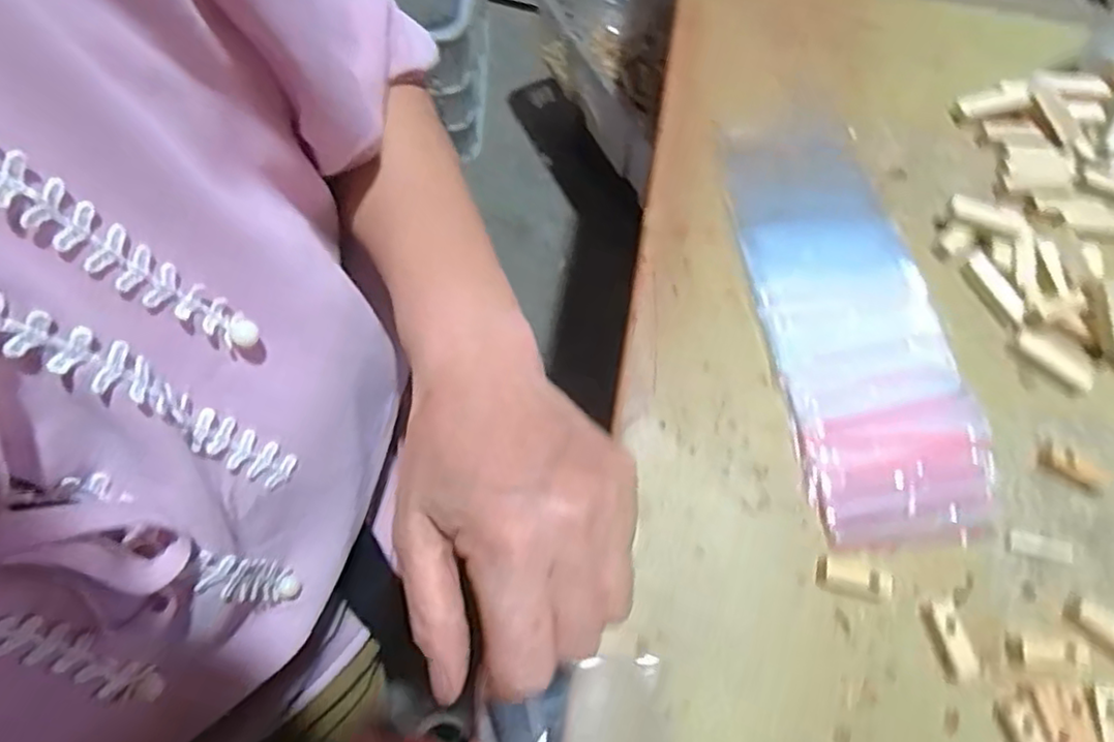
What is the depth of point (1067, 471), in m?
0.331
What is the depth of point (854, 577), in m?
0.303
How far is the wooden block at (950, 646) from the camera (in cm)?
30.1
